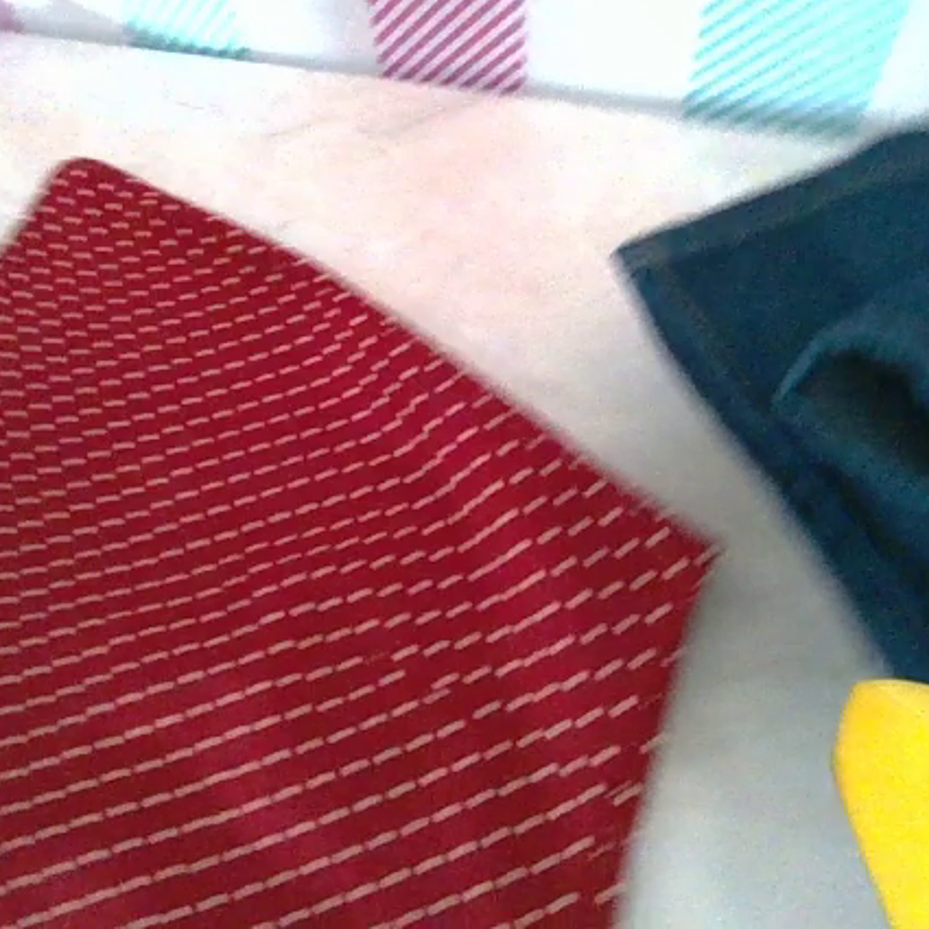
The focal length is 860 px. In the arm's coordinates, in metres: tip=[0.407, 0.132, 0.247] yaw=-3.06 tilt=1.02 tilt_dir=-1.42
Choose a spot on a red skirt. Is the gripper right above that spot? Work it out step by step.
Red skirt: at (206, 602)
Where the gripper would land: (482, 871)
Offset right in the picture ≈ -0.104 m
Offset up in the picture ≈ 0.095 m
Picture right, in the arm's axes = (cos(yaw), sin(yaw)) = (cos(-3.06), sin(-3.06)) = (-0.997, -0.082)
Picture up, in the arm's axes = (-sin(yaw), cos(yaw)) = (0.082, -0.997)
Move = offset right * picture right + offset up * picture up = -0.104 * (-0.997, -0.082) + 0.095 * (0.082, -0.997) = (0.111, -0.086) m
New position = tip + move = (0.407, 0.132) + (0.111, -0.086) = (0.518, 0.046) m
Length of the move = sqrt(0.111^2 + (-0.086)^2) = 0.140 m
Lined up (within 0.02 m)? 0.140 >= 0.02, so no
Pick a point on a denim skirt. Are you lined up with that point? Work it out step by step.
Denim skirt: at (903, 405)
Where the gripper would land: (482, 871)
Offset right in the picture ≈ 0.115 m
Offset up in the picture ≈ 0.094 m
Picture right, in the arm's axes = (cos(yaw), sin(yaw)) = (cos(-3.06), sin(-3.06)) = (-0.997, -0.082)
Picture up, in the arm's axes = (-sin(yaw), cos(yaw)) = (0.082, -0.997)
Move = offset right * picture right + offset up * picture up = 0.115 * (-0.997, -0.082) + 0.094 * (0.082, -0.997) = (-0.107, -0.103) m
New position = tip + move = (0.407, 0.132) + (-0.107, -0.103) = (0.300, 0.029) m
Length of the move = sqrt((-0.107)^2 + (-0.103)^2) = 0.149 m
Lined up (within 0.02 m)? 0.149 >= 0.02, so no
